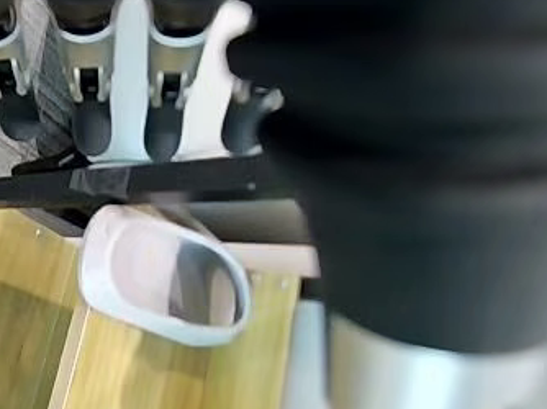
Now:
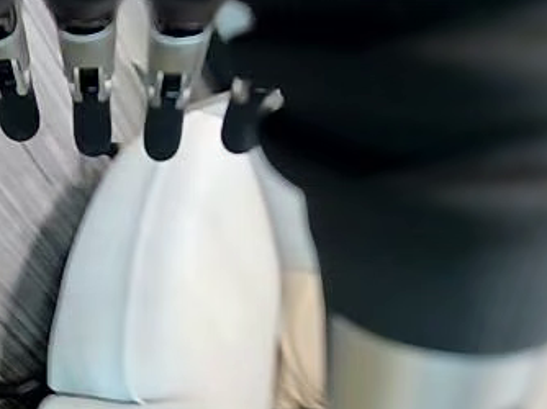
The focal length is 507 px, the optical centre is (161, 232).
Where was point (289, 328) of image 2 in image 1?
hidden
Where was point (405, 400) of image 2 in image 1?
on the gripper
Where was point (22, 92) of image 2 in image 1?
on the gripper
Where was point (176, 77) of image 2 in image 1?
on the gripper
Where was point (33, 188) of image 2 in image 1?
out of view
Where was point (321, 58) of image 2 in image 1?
on the gripper
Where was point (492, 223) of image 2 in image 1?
on the gripper
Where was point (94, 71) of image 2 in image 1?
on the gripper
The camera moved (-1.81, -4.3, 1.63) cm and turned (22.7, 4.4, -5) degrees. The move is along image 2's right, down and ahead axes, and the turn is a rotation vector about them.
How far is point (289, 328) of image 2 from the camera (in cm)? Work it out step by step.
Same point in image 1: hidden, so can't triangulate
Depth by eye ≈ 99.6 cm
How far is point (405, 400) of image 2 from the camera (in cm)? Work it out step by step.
Same point in image 1: it moves with the camera, so can't triangulate
Depth by eye ≈ 6.0 cm
